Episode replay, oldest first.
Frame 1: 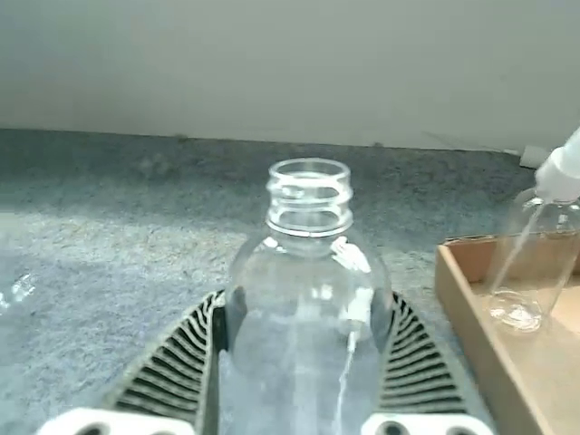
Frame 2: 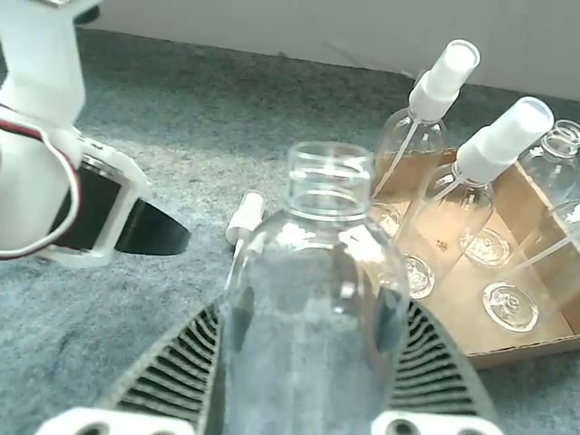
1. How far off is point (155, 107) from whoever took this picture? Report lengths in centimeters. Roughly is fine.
37
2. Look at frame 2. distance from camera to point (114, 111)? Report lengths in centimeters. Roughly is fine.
36
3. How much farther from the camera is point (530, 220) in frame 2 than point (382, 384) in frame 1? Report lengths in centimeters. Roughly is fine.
21
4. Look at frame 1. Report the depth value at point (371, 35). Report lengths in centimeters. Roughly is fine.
40
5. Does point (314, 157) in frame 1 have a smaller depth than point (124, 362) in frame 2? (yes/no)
No
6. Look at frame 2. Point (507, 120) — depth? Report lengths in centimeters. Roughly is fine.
18
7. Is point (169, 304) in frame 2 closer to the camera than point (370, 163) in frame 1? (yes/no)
Yes
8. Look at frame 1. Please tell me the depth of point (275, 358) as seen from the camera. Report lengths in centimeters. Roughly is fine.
10
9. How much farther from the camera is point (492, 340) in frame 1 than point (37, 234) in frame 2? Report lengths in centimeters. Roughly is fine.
7
